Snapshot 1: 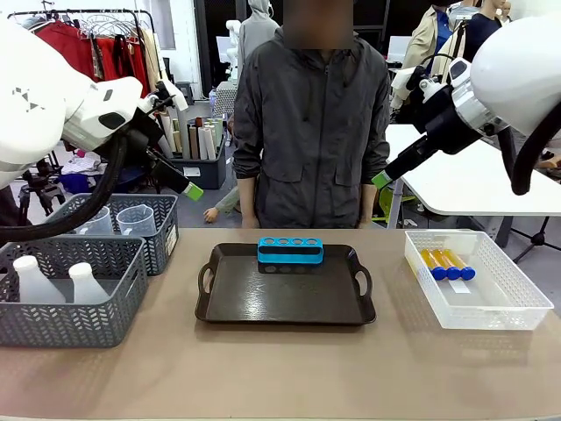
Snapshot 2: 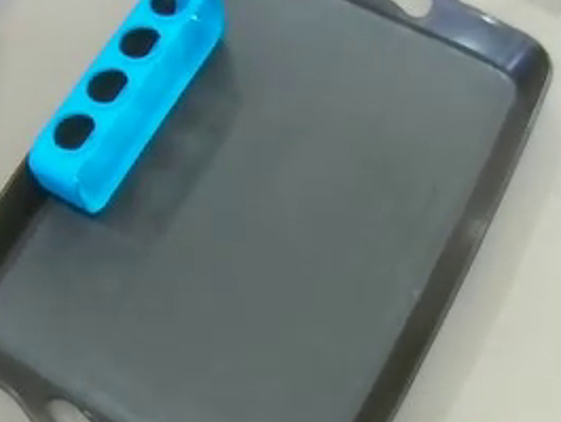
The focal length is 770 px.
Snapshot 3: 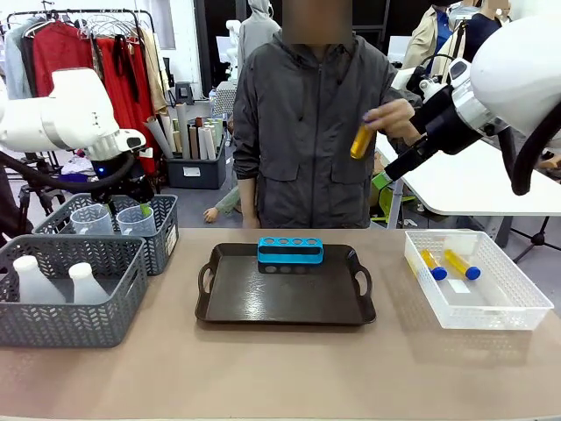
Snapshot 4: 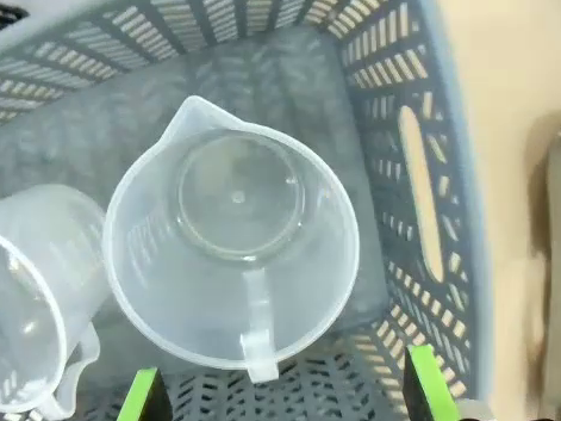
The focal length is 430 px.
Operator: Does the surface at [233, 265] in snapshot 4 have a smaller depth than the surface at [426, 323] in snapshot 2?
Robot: yes
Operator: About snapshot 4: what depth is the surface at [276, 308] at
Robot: approx. 20.2 cm
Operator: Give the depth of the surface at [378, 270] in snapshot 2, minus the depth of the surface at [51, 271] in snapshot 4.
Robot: 33.2 cm
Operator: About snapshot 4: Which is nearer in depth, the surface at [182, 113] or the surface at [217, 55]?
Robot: the surface at [182, 113]
